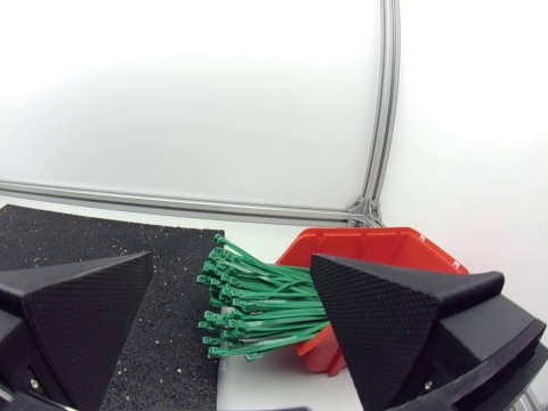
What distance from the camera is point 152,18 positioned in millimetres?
446

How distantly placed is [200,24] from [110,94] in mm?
277

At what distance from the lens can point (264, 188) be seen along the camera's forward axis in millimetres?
644

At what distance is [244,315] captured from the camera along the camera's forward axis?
0.22m

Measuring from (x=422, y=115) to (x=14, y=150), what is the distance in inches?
43.44

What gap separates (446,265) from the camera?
0.29 metres

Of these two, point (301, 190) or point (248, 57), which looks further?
point (301, 190)

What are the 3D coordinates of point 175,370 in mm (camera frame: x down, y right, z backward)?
(172, -93, -213)

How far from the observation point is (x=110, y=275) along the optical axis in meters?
0.07

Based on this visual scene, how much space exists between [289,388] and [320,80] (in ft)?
1.99

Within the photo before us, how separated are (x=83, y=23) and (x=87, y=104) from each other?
23.3cm

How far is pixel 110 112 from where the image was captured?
0.51 meters

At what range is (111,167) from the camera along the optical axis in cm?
56.0

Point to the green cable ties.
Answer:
[251,303]

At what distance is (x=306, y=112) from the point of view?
593mm

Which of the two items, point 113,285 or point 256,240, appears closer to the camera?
point 113,285

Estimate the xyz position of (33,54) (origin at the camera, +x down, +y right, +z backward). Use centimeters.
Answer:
(-42.6, -65.4, -38.9)

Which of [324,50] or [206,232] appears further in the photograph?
[324,50]
